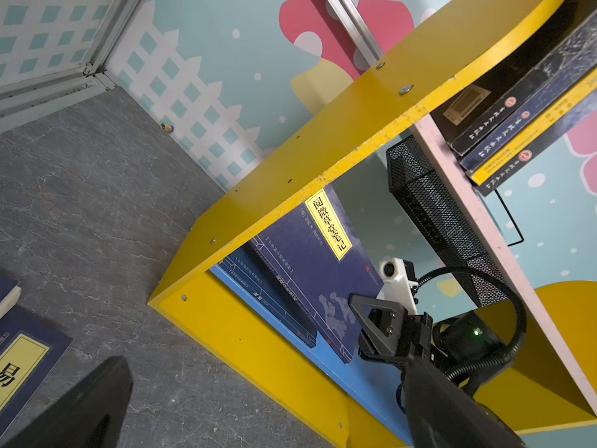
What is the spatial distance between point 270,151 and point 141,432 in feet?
1.757

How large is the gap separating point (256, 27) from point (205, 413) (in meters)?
0.623

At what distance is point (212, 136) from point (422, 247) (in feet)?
1.990

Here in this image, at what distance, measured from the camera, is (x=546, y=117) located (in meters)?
0.226

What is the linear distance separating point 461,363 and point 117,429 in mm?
422

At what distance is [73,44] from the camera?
0.468 m

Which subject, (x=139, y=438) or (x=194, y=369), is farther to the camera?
(x=194, y=369)

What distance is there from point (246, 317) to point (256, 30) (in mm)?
516

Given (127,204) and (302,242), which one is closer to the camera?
(302,242)

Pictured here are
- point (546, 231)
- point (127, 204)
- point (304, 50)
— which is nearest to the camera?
point (127, 204)

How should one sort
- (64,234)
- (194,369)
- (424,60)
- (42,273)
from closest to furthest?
(424,60) → (42,273) → (64,234) → (194,369)

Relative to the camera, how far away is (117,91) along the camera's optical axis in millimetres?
532

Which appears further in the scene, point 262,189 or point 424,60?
point 262,189

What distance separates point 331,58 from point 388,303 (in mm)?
439

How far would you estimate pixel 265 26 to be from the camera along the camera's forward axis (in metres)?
0.528

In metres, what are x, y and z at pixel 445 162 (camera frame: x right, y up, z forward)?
(0.121, 0.049, 0.250)

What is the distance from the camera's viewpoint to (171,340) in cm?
39.4

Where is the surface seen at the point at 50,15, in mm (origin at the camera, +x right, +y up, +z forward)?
(-378, 297, 375)

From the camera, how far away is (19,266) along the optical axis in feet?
0.929

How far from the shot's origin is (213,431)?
0.389 metres

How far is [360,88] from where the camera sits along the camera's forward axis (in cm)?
35.3

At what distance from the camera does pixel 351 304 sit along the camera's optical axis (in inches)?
15.03

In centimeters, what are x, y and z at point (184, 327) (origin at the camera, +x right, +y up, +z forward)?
(-17.4, -14.7, 41.2)
